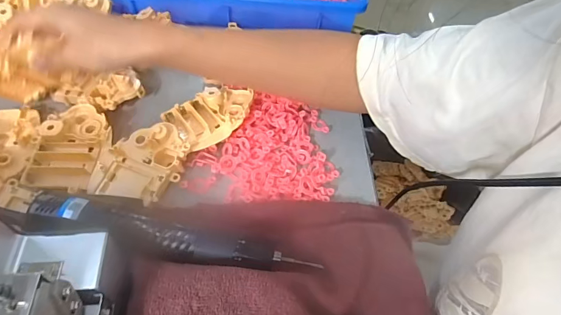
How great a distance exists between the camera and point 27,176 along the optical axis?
0.336m

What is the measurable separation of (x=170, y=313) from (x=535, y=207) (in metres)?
0.247

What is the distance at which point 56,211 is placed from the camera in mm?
284

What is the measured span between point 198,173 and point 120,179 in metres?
0.072

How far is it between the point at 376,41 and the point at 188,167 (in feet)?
0.716

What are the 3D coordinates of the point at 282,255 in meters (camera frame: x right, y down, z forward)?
(0.002, 0.084, 0.305)

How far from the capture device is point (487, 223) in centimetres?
26.9

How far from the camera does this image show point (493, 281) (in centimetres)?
24.6

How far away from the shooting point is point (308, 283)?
280 millimetres

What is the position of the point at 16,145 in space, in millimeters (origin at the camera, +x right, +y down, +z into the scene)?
(-262, -12, 355)

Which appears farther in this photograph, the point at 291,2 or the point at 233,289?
the point at 291,2

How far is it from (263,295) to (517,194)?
187 millimetres

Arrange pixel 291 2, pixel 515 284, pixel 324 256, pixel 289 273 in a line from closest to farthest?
pixel 515 284 < pixel 289 273 < pixel 324 256 < pixel 291 2

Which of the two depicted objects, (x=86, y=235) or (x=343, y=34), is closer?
(x=86, y=235)

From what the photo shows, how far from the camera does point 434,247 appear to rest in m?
0.466

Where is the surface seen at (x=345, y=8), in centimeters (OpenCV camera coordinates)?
(8.5, -19.4, 46.7)

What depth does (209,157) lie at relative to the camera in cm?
36.8

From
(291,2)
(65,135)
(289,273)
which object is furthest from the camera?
(291,2)

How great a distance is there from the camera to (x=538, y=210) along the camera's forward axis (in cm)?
22.3

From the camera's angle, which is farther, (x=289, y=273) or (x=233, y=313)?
(x=289, y=273)

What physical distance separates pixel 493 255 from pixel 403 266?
7.9 centimetres

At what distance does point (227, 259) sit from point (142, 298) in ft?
0.219

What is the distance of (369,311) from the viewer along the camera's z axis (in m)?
0.278
